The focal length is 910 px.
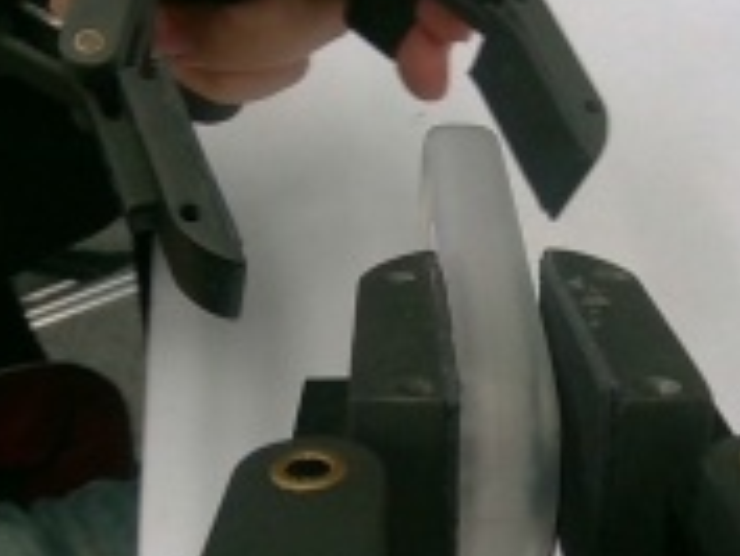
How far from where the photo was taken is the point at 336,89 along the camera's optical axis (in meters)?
0.443

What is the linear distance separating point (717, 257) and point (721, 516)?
25.5 centimetres

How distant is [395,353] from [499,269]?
0.073ft

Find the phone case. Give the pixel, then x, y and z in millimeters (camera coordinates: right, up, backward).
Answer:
[491,395], at (12, -12, -89)

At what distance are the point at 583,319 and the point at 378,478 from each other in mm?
30

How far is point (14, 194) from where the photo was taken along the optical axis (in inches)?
12.97

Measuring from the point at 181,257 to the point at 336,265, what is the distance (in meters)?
0.221

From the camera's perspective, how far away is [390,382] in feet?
0.262

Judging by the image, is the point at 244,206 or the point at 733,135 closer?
the point at 733,135

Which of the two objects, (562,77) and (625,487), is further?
(562,77)

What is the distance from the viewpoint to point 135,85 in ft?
0.517

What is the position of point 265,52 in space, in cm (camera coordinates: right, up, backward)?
(-2.5, 5.4, -22.8)

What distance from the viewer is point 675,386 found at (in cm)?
7.7

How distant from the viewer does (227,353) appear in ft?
1.177

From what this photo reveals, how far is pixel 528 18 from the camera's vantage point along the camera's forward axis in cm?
17.8

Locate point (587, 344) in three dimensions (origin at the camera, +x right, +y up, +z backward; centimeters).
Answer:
(2.1, -0.6, -8.5)

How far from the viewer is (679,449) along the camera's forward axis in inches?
2.97

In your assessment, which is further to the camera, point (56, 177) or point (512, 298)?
point (56, 177)
